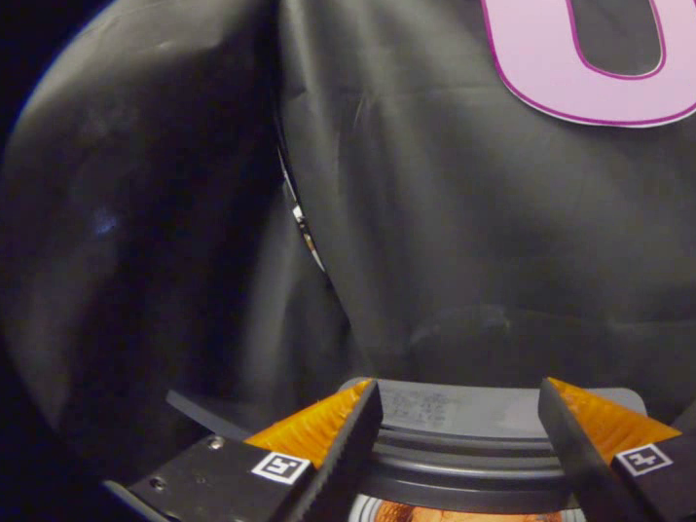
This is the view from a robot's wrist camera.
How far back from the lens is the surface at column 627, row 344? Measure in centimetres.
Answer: Close to 23.1 cm.
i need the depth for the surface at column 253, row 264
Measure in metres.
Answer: Its depth is about 0.354 m.
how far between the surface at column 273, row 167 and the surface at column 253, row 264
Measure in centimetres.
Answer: Around 12.0 cm.
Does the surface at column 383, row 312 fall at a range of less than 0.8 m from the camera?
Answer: Yes
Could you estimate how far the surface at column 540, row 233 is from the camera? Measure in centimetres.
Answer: It's about 25.0 cm away.
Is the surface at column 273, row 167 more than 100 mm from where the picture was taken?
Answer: Yes
